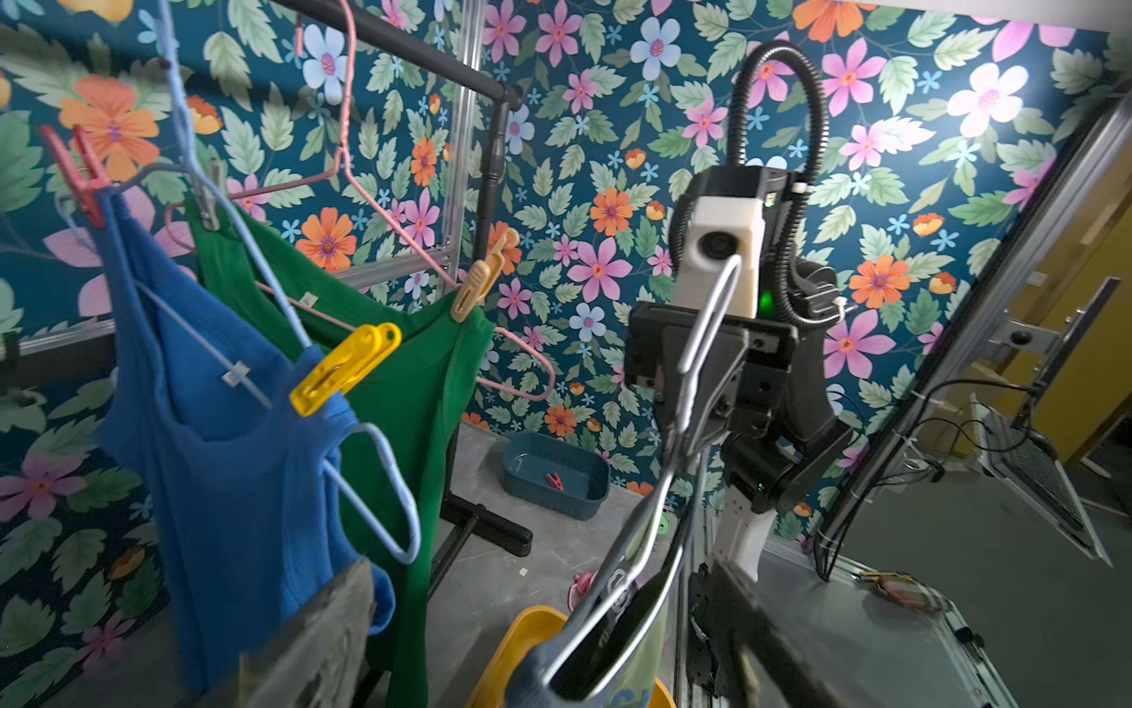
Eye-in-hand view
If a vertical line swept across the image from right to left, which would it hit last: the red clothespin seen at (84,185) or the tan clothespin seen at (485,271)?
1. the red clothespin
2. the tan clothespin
1
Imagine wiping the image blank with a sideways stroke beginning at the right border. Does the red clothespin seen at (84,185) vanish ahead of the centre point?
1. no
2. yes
1
